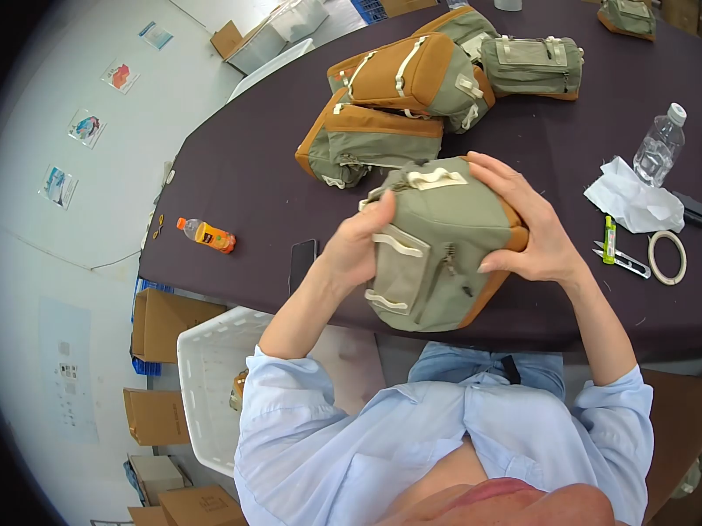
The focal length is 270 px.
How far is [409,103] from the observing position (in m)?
0.32

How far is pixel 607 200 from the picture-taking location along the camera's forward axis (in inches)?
11.22

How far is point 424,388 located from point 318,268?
0.19m

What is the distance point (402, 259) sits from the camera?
0.27 meters

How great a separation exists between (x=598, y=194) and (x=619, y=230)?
0.07 m

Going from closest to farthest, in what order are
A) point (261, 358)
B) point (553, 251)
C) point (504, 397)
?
1. point (553, 251)
2. point (504, 397)
3. point (261, 358)

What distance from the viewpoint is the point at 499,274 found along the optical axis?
0.26m

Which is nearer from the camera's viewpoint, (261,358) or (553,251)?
(553,251)

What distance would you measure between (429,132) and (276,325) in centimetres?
37.6

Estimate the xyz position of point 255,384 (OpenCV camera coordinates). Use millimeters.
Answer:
(-126, 154, 305)

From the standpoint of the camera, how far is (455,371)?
49.7 cm

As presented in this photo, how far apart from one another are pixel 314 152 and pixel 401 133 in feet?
0.69

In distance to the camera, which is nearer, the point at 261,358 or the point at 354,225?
the point at 354,225

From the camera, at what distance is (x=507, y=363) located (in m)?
0.45

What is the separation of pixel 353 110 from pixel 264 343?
39.2 cm

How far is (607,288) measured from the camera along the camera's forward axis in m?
0.27

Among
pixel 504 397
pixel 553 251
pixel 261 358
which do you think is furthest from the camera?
pixel 261 358

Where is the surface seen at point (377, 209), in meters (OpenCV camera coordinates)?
(0.023, -0.047, 0.231)

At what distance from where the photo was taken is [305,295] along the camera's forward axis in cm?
32.0

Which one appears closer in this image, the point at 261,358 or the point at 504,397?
the point at 504,397

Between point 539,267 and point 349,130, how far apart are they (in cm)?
35.6

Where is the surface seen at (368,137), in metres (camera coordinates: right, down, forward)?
(0.024, -0.209, 0.415)

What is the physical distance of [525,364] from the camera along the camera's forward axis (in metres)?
0.45
